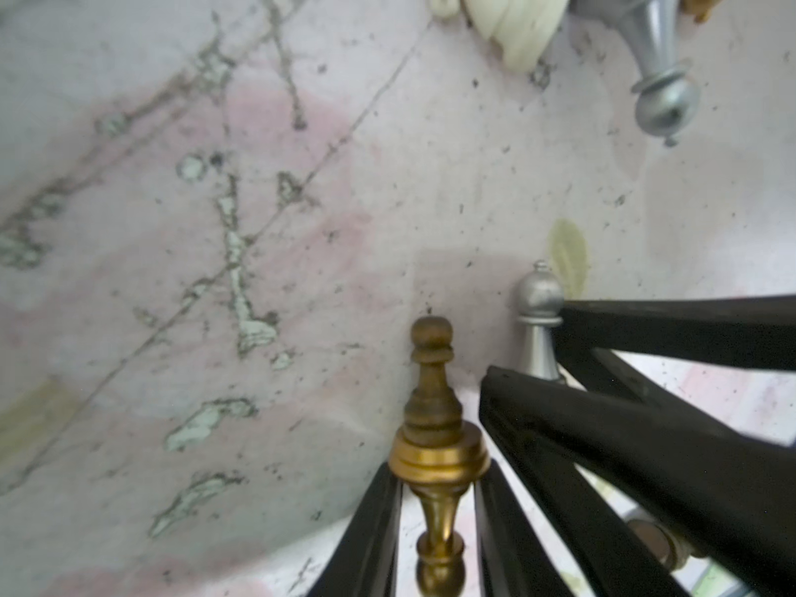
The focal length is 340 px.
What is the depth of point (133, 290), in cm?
6.4
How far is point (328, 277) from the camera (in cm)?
7.7
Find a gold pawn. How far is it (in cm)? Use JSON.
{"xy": [440, 458], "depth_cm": 7.8}
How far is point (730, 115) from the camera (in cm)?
11.4
